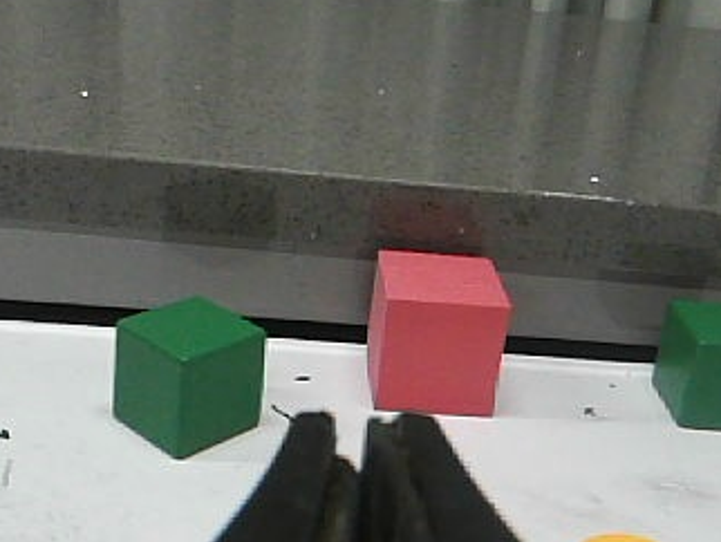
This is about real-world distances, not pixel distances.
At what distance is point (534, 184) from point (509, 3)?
638 mm

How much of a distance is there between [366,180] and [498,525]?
0.462 m

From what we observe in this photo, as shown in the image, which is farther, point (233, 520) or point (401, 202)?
point (401, 202)

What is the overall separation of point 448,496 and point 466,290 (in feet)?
1.380

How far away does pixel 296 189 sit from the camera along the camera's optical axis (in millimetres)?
554

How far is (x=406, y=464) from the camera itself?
4.25 inches

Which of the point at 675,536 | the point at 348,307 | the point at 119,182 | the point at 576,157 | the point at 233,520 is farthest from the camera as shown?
the point at 576,157

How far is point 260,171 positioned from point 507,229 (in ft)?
0.428

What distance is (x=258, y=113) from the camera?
646 mm

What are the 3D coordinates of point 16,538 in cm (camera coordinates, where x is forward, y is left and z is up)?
(41.3, 12.7, -9.9)

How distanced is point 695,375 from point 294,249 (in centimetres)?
20.9

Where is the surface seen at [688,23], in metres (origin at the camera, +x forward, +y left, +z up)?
(1.171, -0.352, 0.266)

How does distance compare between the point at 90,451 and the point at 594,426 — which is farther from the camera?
the point at 594,426

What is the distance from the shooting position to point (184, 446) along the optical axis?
46.8cm

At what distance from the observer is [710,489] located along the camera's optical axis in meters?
0.495

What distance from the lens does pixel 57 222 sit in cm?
55.8

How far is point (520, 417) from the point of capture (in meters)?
0.535

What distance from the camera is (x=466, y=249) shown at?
1.877ft

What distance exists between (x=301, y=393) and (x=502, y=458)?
0.337 ft

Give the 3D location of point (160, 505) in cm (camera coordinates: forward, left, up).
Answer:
(44.1, 8.0, -9.3)

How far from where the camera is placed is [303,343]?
0.580m

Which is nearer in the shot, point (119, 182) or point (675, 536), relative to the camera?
point (675, 536)

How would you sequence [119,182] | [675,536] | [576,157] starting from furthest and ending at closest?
[576,157], [119,182], [675,536]
